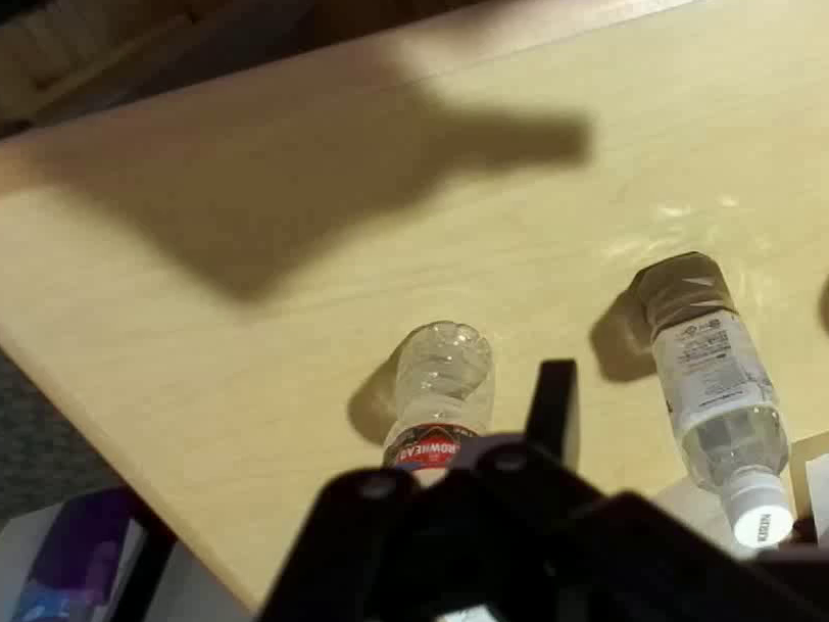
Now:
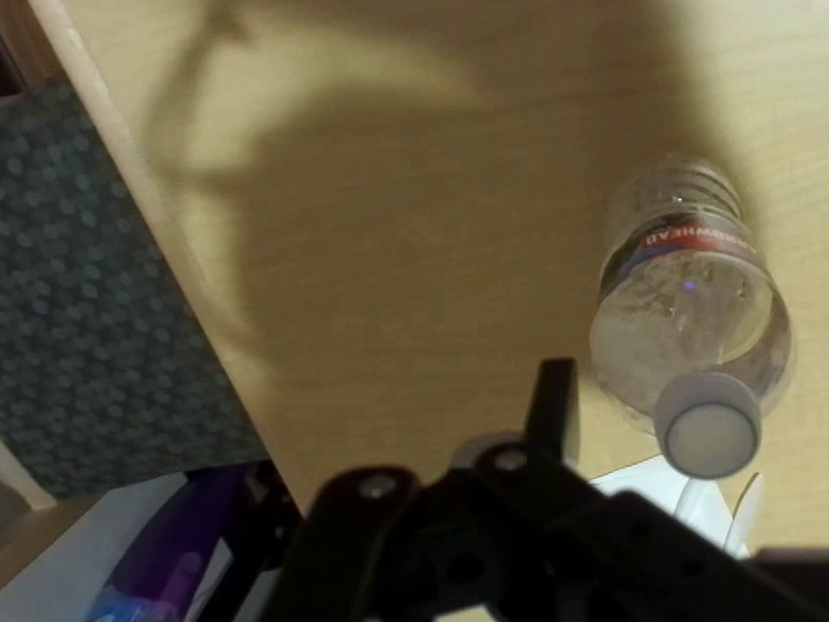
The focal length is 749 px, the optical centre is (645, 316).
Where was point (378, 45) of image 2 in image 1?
[212, 275]
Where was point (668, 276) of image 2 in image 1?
hidden
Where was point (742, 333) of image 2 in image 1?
hidden
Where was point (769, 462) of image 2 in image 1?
hidden
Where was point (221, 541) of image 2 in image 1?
[131, 524]
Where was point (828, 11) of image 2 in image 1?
[536, 231]
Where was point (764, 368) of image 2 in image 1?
hidden
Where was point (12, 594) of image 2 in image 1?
out of view
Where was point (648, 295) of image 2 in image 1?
hidden
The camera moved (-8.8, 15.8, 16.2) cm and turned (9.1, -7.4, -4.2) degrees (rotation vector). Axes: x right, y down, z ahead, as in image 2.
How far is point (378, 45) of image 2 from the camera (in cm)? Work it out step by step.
In image 1: (212, 275)
Lens distortion: small
Without the rotation = (212, 275) rotated by (-9.1, 7.4, 4.2) degrees = (332, 367)
Disparity in y = 367 - 45 = 322 px
Pixels from centre = 367 - 316 = 51 px
Depth = (focal length · move down - pixels from centre · move ahead) / disparity = (749 · 15.8 - 51 · 16.2) / 322 = (11834.2 - 826.2) / 322 = 11008 / 322 = 34.2 cm
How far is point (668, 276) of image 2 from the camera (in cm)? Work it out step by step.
In image 1: hidden, so can't triangulate
Depth ≈ 23.0 cm
